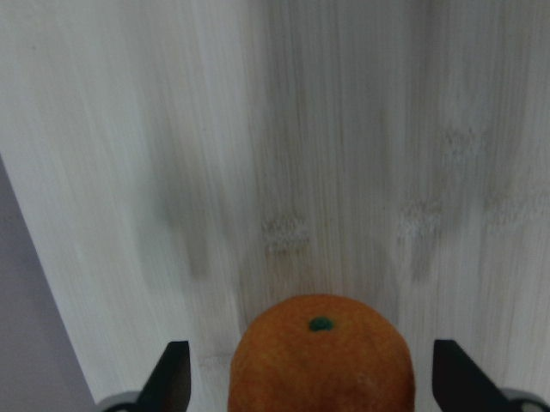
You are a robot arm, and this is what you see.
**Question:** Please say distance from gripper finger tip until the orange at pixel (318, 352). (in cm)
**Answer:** 2.7 centimeters

